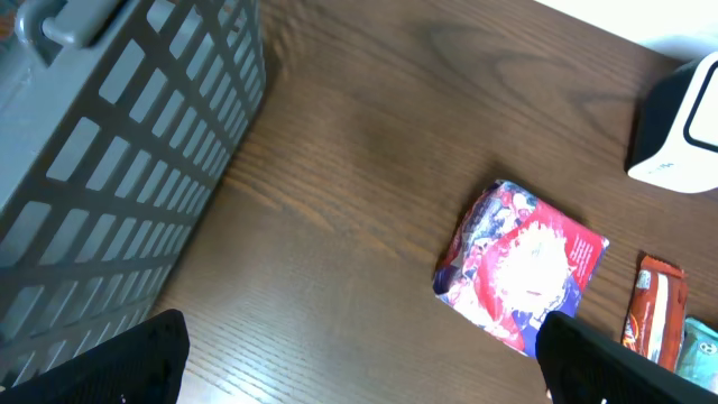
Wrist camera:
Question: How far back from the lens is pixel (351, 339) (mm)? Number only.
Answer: 365

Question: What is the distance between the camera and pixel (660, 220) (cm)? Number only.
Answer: 41.2

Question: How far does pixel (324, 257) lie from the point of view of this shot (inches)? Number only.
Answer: 14.8

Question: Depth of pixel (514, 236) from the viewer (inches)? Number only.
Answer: 13.0

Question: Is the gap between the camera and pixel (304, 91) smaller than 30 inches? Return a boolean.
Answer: True

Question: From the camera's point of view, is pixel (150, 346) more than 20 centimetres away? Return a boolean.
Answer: False

